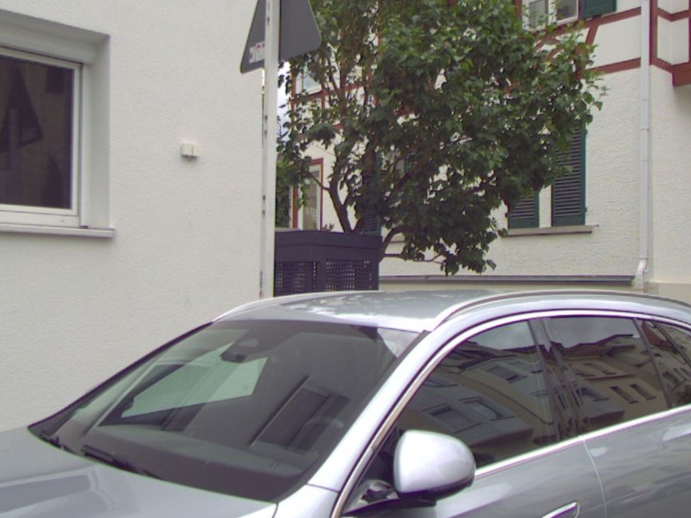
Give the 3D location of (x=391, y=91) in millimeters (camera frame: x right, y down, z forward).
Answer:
(378, -1414, 7085)

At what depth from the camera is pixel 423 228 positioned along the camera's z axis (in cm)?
851

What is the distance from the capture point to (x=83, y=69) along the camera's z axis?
5.58 metres

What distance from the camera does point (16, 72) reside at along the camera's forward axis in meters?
7.39

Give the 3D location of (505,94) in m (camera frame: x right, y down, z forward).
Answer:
(1.54, -1.55, 8.01)

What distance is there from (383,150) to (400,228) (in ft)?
3.01

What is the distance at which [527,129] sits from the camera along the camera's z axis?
25.1ft

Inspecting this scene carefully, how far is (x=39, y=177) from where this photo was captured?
210 inches

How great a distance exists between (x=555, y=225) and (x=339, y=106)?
5493mm

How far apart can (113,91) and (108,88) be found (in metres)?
0.04

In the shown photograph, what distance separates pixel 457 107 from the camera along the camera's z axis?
28.4 feet

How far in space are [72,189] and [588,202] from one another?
28.8ft

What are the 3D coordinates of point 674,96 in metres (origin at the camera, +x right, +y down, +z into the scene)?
(4.77, -2.28, 12.15)

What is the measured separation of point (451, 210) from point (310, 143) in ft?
5.10

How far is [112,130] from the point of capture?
17.8ft

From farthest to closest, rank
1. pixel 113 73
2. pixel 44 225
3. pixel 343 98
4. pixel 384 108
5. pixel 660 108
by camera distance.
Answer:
pixel 660 108, pixel 343 98, pixel 384 108, pixel 113 73, pixel 44 225

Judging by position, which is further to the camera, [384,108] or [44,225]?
[384,108]

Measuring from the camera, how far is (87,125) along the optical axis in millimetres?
5584

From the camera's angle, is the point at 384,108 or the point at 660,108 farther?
the point at 660,108

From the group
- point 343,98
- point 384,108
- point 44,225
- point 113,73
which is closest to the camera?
point 44,225

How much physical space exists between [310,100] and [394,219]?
4.86 ft

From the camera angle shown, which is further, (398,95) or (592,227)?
(592,227)

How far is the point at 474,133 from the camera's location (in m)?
7.81
